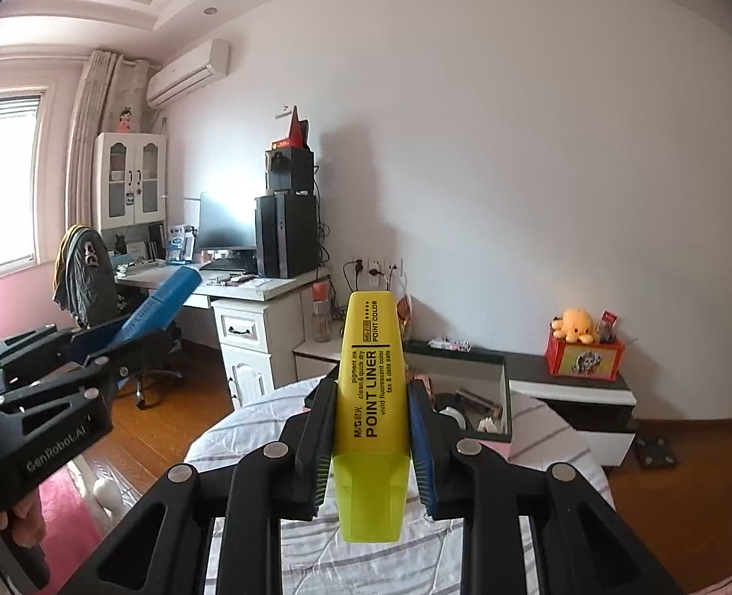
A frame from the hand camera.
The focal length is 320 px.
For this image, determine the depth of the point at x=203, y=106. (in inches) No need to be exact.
That's 68 inches.
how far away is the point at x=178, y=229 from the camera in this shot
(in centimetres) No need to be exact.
198 centimetres, roughly.
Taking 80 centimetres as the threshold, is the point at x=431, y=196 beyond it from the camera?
Yes
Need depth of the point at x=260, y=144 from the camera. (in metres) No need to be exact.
I'd estimate 1.62 metres.
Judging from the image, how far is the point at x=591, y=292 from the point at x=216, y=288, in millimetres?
Looks like 1626 millimetres.
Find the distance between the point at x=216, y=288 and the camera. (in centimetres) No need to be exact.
It's 123 centimetres away.
